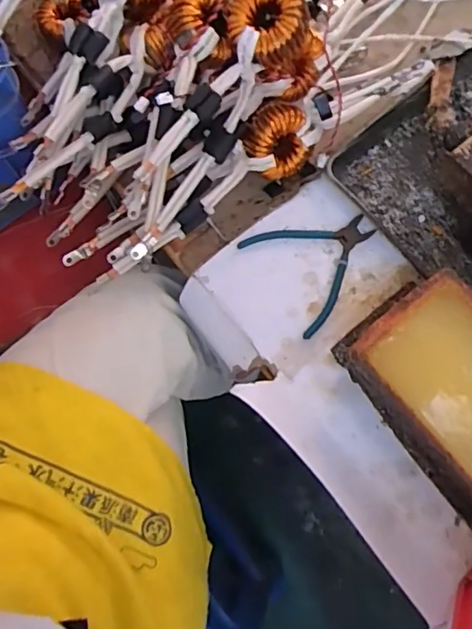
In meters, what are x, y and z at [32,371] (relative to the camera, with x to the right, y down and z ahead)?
(-0.200, 0.056, 0.521)

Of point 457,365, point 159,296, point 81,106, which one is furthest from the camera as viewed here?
point 159,296

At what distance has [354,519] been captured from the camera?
0.480 m

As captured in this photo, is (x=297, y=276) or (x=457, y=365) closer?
(x=457, y=365)

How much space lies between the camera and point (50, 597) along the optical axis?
1.384ft

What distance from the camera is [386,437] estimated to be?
51.1 cm

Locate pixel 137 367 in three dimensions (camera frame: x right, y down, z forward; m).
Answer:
(-0.108, 0.059, 0.577)

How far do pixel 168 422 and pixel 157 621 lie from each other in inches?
8.18

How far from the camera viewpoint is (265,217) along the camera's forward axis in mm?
583

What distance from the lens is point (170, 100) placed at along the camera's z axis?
517 millimetres

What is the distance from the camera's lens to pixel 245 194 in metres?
0.619

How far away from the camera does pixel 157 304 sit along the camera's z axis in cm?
58.7

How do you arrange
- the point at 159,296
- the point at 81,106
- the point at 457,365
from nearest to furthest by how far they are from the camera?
the point at 457,365 < the point at 81,106 < the point at 159,296

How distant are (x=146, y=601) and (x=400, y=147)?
547 mm

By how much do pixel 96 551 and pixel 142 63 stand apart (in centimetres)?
48.7

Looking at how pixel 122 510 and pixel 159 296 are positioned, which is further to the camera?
pixel 159 296

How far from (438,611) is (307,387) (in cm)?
23.1

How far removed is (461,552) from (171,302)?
392mm

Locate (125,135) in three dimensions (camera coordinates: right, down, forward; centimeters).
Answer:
(-12.8, -21.0, 60.9)

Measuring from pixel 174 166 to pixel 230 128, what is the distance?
7.1 cm

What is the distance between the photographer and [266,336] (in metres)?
0.543

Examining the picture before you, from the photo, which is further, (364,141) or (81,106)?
(364,141)

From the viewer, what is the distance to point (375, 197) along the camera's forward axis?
0.586 metres
